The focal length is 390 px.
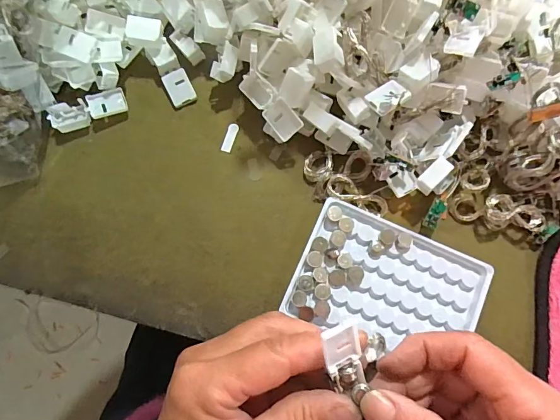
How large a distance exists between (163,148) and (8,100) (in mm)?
102

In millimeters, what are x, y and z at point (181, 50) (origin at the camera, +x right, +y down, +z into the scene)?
(-75, -121, 299)

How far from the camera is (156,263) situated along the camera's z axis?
286mm

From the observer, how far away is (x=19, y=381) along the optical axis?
0.960 meters

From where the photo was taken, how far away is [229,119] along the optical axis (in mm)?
308

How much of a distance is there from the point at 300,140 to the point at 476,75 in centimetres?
13.1

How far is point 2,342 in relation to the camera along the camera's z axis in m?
0.991

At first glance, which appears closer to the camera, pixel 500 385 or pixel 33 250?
pixel 500 385

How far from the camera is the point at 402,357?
202 mm

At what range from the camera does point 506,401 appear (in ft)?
0.588

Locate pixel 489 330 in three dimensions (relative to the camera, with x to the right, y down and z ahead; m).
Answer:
(0.152, 0.088, 0.285)

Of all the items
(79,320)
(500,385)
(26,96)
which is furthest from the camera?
(79,320)

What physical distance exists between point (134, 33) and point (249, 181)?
13.7cm

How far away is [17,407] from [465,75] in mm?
1165

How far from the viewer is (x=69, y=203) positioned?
0.946 feet

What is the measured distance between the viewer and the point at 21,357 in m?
0.981

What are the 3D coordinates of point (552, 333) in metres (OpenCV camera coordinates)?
(0.194, 0.088, 0.279)

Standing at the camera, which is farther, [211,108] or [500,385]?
[211,108]

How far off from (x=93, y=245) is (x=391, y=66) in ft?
0.822

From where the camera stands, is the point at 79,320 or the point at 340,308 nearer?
the point at 340,308

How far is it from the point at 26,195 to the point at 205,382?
0.206 m

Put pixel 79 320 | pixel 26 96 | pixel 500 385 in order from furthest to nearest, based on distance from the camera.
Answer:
pixel 79 320 > pixel 26 96 > pixel 500 385

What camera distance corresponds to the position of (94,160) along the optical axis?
29.5cm
